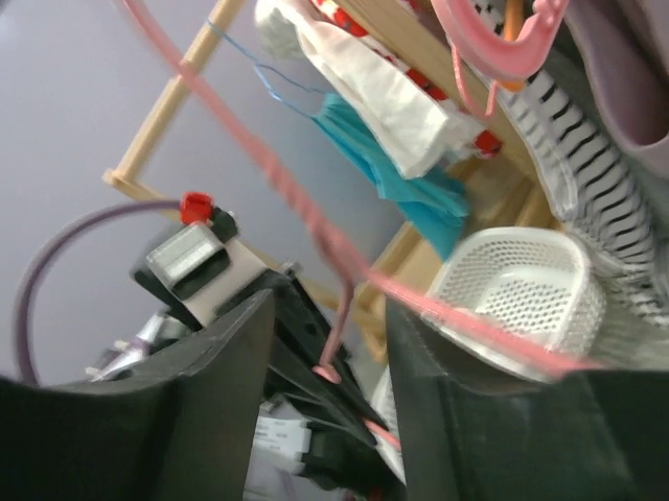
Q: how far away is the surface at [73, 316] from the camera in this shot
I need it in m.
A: 0.793 meters
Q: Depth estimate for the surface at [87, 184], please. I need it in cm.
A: 75.3 centimeters
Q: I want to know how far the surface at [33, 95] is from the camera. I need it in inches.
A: 27.6 inches
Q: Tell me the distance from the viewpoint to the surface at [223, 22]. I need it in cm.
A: 60.1 centimeters
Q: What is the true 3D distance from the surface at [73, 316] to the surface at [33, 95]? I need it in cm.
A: 40.8 centimeters
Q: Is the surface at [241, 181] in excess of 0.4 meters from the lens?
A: Yes
